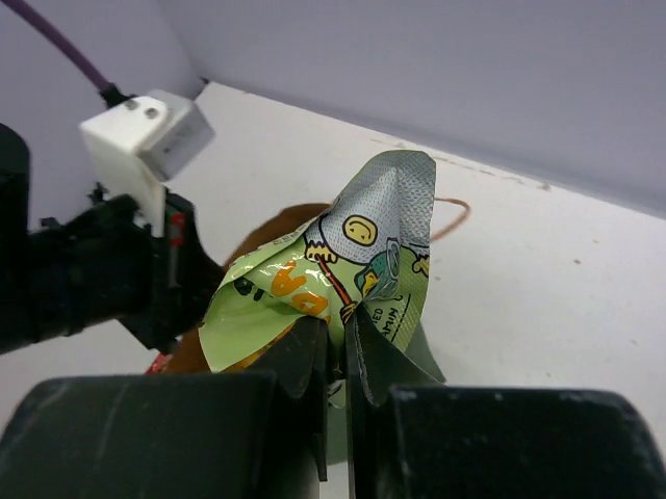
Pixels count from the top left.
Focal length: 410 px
What is the Euclidean distance between pixel (298, 462) and pixel (526, 287)?
Options: 0.548 m | 0.072 m | 0.141 m | 0.278 m
Answer: 0.548 m
What's the depth of pixel (407, 326) in this frame?
Options: 0.081 m | 0.528 m | 0.282 m | 0.151 m
Answer: 0.151 m
Compared with pixel (526, 287), is pixel (58, 112) closer to the camera?
Options: Yes | No
Answer: No
Are the camera and pixel (298, 462) less than 0.12 m apart?
Options: No | Yes
Answer: Yes
Depth reading at pixel (74, 93)?
Options: 2.210 m | 0.344 m | 1.189 m | 0.640 m
Answer: 0.640 m
Please tell me the depth of pixel (372, 96) as seen from the camera.
Options: 0.368 m | 2.030 m | 0.650 m | 1.149 m
Answer: 0.650 m
Tell me the distance from the camera to pixel (611, 344).
Options: 0.337 m | 0.499 m | 0.740 m
Answer: 0.499 m
